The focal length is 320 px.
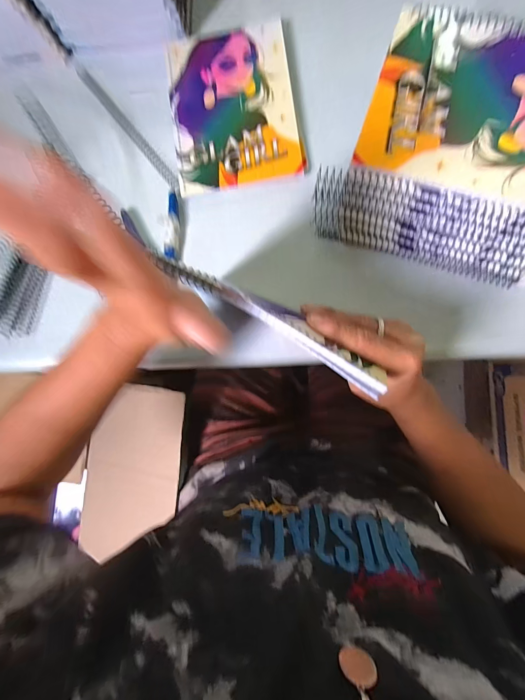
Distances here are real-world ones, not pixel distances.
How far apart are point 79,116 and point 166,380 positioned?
53.2cm

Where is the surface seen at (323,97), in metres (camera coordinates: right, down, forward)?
(0.073, -0.303, 0.380)

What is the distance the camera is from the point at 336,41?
0.388m

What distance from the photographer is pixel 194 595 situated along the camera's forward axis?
0.184 meters

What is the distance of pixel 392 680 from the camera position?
0.487 ft

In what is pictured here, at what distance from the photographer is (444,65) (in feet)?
0.868

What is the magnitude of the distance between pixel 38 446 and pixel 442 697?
11.45 inches

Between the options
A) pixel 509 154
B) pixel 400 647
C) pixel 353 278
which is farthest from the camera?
pixel 353 278

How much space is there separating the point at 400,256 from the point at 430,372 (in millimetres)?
874

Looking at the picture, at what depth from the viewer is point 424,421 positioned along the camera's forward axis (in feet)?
0.903

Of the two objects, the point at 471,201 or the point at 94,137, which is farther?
the point at 94,137

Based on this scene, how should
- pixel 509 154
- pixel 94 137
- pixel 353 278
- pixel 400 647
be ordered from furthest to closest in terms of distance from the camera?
pixel 94 137, pixel 353 278, pixel 509 154, pixel 400 647

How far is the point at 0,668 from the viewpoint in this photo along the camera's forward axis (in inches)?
5.35

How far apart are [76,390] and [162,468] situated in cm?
26.6

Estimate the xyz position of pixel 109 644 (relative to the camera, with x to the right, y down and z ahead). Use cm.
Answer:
(-7.9, 15.1, 16.3)

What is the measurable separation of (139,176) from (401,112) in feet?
0.971

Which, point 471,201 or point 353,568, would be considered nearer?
point 353,568

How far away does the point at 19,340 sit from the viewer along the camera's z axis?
1.289ft

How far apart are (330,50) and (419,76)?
0.188 m

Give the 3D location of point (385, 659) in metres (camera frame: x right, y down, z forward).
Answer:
(0.061, 0.153, 0.157)

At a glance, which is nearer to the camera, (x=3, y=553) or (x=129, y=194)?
(x=3, y=553)

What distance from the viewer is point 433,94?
265mm

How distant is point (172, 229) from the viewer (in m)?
0.373
